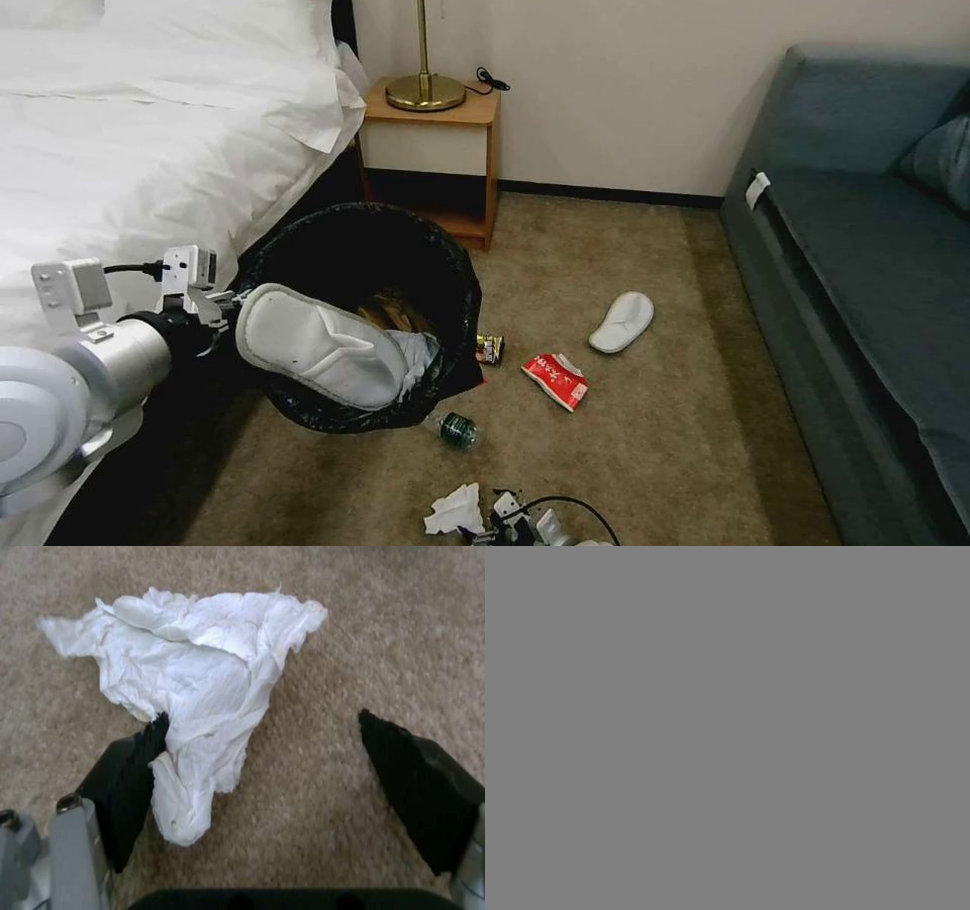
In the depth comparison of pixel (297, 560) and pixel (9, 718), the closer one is pixel (9, 718).
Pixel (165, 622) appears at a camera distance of 5 inches.
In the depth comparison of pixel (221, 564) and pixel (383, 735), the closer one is pixel (383, 735).
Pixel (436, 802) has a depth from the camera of 3 inches.
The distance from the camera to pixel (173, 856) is 5 inches.
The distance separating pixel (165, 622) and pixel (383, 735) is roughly 5 inches.
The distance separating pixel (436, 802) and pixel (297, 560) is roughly 6 inches.
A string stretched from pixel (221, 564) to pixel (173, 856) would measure 6 inches.
